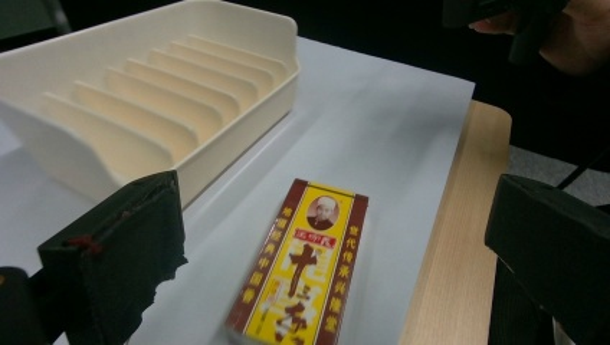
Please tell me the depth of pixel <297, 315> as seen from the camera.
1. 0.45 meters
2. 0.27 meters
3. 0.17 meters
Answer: 3
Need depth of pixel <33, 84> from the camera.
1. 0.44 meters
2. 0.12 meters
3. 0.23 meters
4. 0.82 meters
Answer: 3
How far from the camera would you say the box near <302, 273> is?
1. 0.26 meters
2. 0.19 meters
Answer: 2
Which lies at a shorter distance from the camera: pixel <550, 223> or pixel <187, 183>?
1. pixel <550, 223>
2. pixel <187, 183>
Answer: 1
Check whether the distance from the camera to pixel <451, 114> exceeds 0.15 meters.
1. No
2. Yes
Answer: 2
